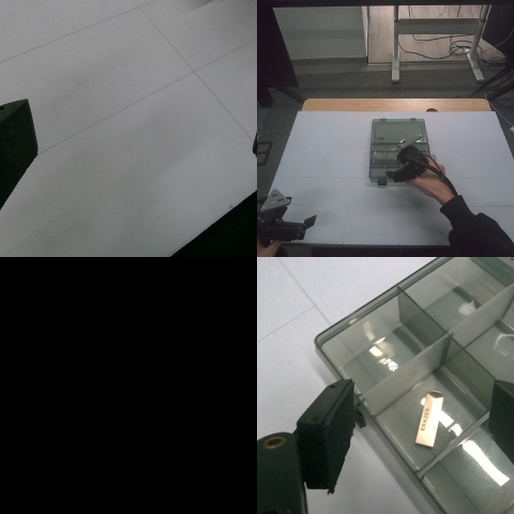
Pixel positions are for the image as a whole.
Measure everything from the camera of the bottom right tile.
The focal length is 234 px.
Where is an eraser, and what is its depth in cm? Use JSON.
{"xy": [430, 418], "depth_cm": 15.3}
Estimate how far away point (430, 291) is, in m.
0.188
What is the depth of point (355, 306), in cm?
19.7
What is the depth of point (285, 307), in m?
0.201
